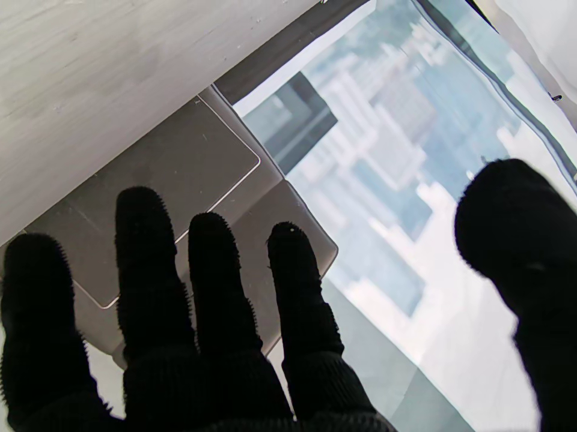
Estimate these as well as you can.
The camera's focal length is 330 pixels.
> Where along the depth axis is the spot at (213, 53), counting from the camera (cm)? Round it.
42 cm
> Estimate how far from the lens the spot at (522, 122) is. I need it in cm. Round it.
97 cm
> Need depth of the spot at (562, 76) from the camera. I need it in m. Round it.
1.80 m
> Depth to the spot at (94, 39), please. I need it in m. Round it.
0.21 m
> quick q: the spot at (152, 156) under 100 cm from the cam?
Yes
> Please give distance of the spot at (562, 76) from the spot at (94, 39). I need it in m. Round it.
2.28 m
